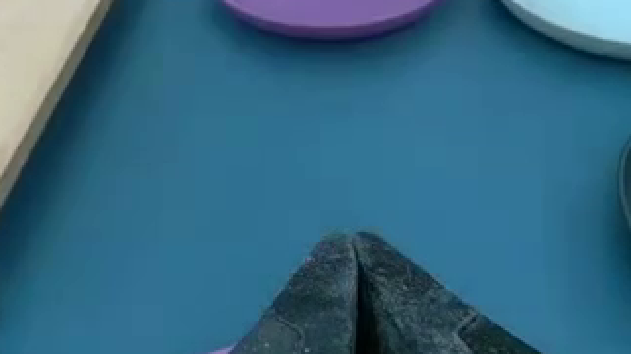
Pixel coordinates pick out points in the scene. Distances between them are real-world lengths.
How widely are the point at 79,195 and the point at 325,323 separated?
32.0 cm

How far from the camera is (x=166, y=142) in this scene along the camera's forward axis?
0.390 meters

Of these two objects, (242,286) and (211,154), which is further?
(211,154)

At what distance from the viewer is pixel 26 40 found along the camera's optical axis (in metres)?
0.390

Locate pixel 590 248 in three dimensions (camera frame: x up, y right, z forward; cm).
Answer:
(-3.7, 14.0, 33.0)

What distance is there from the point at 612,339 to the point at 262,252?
171 millimetres

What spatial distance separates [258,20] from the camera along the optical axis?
447 millimetres

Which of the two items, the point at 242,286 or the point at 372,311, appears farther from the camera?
the point at 242,286

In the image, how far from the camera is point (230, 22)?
477mm

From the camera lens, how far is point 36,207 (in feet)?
1.172

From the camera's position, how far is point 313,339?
69mm

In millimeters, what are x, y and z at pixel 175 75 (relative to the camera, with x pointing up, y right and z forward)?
(70, -96, 434)

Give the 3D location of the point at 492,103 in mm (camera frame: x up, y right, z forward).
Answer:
(47, 112, 407)

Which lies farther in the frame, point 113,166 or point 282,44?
point 282,44

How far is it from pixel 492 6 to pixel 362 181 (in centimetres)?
20.5

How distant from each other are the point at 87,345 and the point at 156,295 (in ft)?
0.128

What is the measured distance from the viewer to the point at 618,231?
33.7cm

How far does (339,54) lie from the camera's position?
447 mm

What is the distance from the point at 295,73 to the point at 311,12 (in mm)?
67

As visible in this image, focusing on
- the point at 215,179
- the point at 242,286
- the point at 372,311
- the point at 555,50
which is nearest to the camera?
the point at 372,311

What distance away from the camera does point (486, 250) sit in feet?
1.086

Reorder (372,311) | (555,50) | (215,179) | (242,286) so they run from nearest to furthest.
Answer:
(372,311)
(242,286)
(215,179)
(555,50)

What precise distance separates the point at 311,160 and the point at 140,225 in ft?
0.343
